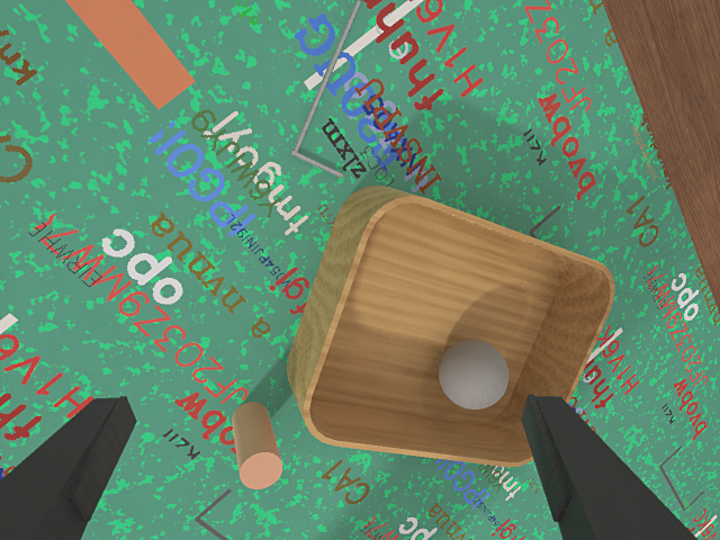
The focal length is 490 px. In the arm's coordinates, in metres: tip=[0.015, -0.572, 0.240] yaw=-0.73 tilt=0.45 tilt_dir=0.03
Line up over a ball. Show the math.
Ball: pixel (474, 374)
Where the gripper would land: (254, 259)
Error right in the picture ≈ 0.108 m
Error up in the picture ≈ -0.066 m
Picture right, in the arm's axes = (cos(yaw), sin(yaw)) = (cos(-0.73), sin(-0.73)) = (0.745, -0.667)
Picture up, in the arm's axes = (-sin(yaw), cos(yaw)) = (0.667, 0.745)
Move = error right × picture right + error up × picture up = 0.108 × (0.745, -0.667) + (-0.066) × (0.667, 0.745) = (0.036, -0.121) m
Goal = tip + move = (0.015, -0.572) + (0.036, -0.121) = (0.051, -0.693) m
Length of the move = √(0.036² + (-0.121)²) = 0.126 m
Lined up before the move (within 0.02 m)? 0.126 ≥ 0.02, so no
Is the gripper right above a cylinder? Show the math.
Cylinder: pixel (255, 447)
Where the gripper would land: (254, 259)
Error right in the picture ≈ -0.011 m
Error up in the picture ≈ -0.081 m
Picture right, in the arm's axes = (cos(yaw), sin(yaw)) = (cos(-0.73), sin(-0.73)) = (0.745, -0.667)
Picture up, in the arm's axes = (-sin(yaw), cos(yaw)) = (0.667, 0.745)
Move = error right × picture right + error up × picture up = -0.011 × (0.745, -0.667) + (-0.081) × (0.667, 0.745) = (-0.062, -0.053) m
Goal = tip + move = (0.015, -0.572) + (-0.062, -0.053) = (-0.047, -0.625) m
Length of the move = √((-0.062)² + (-0.053)²) = 0.082 m
Lined up (within 0.02 m)? 0.082 ≥ 0.02, so no
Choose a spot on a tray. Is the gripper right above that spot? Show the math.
Tray: pixel (432, 308)
Where the gripper would land: (254, 259)
Error right in the picture ≈ 0.100 m
Error up in the picture ≈ -0.040 m
Picture right, in the arm's axes = (cos(yaw), sin(yaw)) = (cos(-0.73), sin(-0.73)) = (0.745, -0.667)
Picture up, in the arm's axes = (-sin(yaw), cos(yaw)) = (0.667, 0.745)
Move = error right × picture right + error up × picture up = 0.100 × (0.745, -0.667) + (-0.040) × (0.667, 0.745) = (0.048, -0.097) m
Goal = tip + move = (0.015, -0.572) + (0.048, -0.097) = (0.063, -0.669) m
Length of the move = √(0.048² + (-0.097)²) = 0.108 m
Lined up (within 0.02 m)? 0.108 ≥ 0.02, so no
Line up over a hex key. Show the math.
Hex key: pixel (320, 95)
Where the gripper would land: (254, 259)
Error right in the picture ≈ 0.036 m
Error up in the picture ≈ 0.079 m
Picture right, in the arm's axes = (cos(yaw), sin(yaw)) = (cos(-0.73), sin(-0.73)) = (0.745, -0.667)
Picture up, in the arm's axes = (-sin(yaw), cos(yaw)) = (0.667, 0.745)
Move = error right × picture right + error up × picture up = 0.036 × (0.745, -0.667) + 0.079 × (0.667, 0.745) = (0.080, 0.035) m
Goal = tip + move = (0.015, -0.572) + (0.080, 0.035) = (0.095, -0.537) m
Length of the move = √(0.080² + 0.035²) = 0.087 m
Lined up before the move (within 0.02 m)? 0.087 ≥ 0.02, so no
